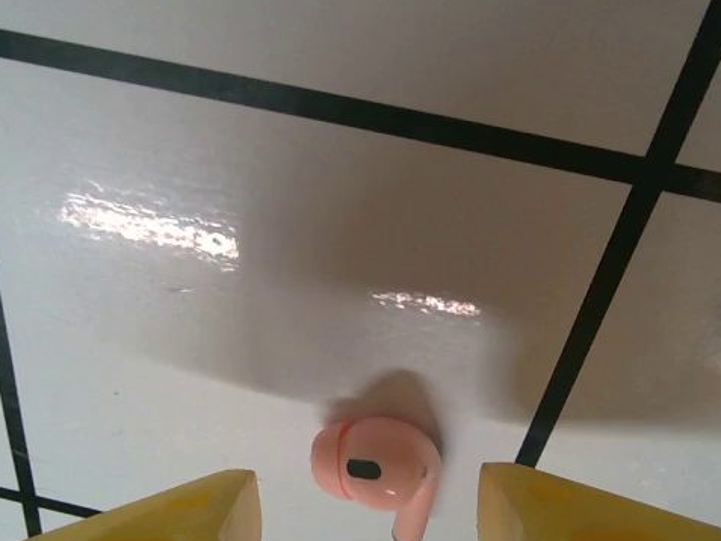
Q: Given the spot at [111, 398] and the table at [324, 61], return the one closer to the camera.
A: The table at [324, 61], by the look of it.
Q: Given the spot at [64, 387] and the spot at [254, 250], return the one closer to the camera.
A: The spot at [254, 250], by the look of it.
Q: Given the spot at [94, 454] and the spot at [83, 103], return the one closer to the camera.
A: The spot at [83, 103], by the look of it.
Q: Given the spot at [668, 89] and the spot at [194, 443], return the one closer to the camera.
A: The spot at [668, 89], by the look of it.
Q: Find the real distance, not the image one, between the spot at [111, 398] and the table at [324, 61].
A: It's about 7.6 centimeters.
